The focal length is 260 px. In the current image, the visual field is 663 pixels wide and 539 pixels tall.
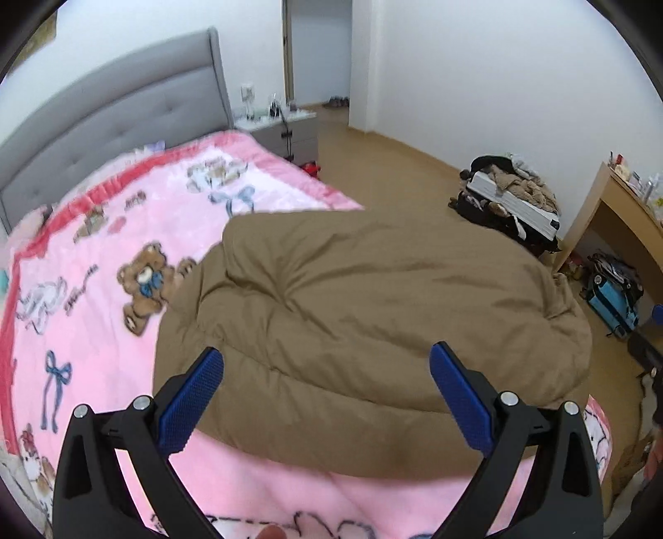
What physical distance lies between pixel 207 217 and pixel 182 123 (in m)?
0.922

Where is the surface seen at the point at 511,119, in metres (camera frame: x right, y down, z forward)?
(1.205, -1.052, 1.107)

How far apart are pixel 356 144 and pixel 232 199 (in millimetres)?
1920

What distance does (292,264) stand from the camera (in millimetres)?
255

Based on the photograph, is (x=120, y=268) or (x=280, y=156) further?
(x=280, y=156)

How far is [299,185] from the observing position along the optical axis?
2.334ft

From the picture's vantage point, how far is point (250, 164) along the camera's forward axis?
81.4cm

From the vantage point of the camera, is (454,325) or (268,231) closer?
(454,325)

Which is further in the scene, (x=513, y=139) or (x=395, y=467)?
(x=513, y=139)

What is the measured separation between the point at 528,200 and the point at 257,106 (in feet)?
5.803

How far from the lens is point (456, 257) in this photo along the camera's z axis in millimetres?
240

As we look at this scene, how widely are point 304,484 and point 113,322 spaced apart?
47.4 cm

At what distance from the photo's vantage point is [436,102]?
150.2 centimetres

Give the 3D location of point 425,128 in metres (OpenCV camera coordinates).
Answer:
(0.800, -1.244, 1.740)

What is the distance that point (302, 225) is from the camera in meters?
0.280

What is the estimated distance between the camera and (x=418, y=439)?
15.7 centimetres

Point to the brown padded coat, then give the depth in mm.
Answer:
(373, 315), 212 mm

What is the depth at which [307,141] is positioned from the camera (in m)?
1.449
